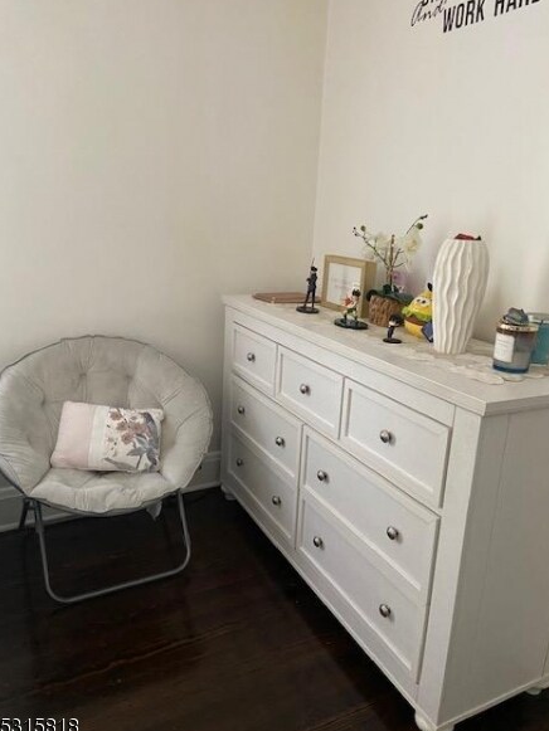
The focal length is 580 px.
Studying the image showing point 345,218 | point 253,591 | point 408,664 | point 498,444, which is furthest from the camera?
point 345,218

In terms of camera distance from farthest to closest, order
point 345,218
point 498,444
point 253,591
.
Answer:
point 345,218 → point 253,591 → point 498,444

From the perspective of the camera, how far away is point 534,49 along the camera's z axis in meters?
1.69

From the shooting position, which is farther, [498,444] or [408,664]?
[408,664]

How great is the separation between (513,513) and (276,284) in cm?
167

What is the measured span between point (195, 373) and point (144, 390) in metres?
0.41

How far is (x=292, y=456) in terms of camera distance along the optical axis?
2.13 m

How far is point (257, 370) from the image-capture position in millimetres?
2350

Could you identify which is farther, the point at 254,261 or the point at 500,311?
the point at 254,261

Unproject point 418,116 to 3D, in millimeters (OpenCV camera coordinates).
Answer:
(529, -916, 2129)

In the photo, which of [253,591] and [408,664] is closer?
[408,664]

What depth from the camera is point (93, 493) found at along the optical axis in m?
1.90

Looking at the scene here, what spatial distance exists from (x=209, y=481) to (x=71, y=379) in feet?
3.03

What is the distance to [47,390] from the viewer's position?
2217 mm

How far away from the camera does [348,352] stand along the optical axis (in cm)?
175

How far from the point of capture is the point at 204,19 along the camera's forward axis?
238 centimetres

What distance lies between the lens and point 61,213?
229cm

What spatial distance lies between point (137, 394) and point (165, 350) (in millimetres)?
331

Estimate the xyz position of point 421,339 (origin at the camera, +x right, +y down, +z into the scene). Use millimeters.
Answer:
(476, -86, 1885)

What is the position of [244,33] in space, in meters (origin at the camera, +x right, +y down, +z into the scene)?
(-0.13, -1.41, 2.47)

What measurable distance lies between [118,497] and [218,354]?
102cm

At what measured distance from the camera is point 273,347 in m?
2.20

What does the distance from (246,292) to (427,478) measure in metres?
1.51
